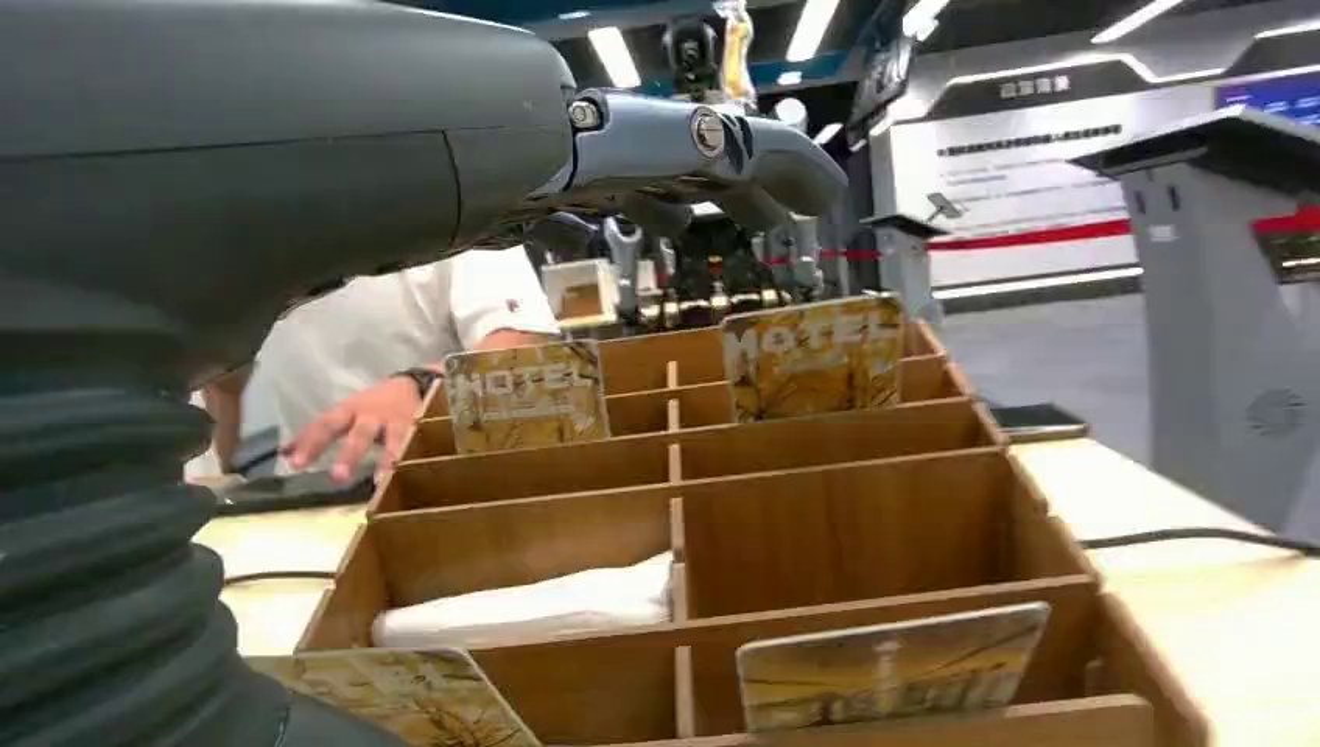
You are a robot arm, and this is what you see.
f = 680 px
Grasp planning: width of the card at (525, 392)? Answer in a sentence. Answer: It's about 3.3 centimeters across.
So how far away from us is the card at (525, 392) in this picture? Tell me briefly. Answer: Roughly 22.3 centimeters from the viewpoint.
